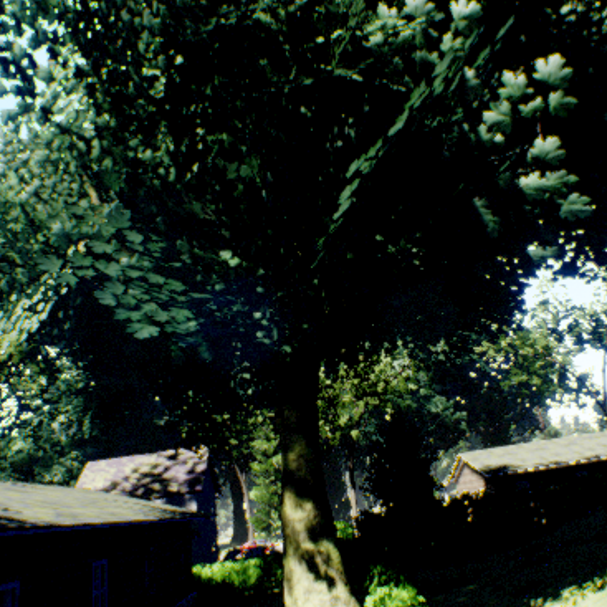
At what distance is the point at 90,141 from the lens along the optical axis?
44.6 ft

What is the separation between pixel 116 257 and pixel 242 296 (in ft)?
11.6

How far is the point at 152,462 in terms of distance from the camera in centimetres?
5030

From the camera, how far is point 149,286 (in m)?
14.5

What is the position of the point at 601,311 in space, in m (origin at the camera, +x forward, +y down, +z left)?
(53.75, 0.99, -31.53)

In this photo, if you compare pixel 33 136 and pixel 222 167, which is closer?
pixel 222 167

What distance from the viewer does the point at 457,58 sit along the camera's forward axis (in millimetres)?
9138

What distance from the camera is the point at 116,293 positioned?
41.0 feet

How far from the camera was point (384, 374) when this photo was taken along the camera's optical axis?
59.5 metres

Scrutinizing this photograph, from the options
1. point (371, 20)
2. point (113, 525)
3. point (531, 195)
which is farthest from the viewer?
point (113, 525)

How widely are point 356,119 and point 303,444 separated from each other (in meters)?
11.2

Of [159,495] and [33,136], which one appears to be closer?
[33,136]

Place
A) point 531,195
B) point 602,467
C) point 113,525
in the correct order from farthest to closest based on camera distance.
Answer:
point 602,467
point 113,525
point 531,195

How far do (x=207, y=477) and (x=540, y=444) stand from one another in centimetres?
3160

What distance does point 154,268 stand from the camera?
14.3 m

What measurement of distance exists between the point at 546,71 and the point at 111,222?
11.1 metres

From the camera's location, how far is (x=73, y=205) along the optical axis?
52.3 ft

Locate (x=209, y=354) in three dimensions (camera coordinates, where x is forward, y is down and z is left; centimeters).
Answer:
(1590, 157, 274)

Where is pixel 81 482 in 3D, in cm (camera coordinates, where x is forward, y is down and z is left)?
(4861, 1622, 1977)

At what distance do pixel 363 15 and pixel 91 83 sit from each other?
6.09 m

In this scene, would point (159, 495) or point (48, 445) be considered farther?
point (48, 445)

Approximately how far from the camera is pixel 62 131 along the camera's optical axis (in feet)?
40.2

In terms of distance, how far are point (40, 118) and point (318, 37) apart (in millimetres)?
6270
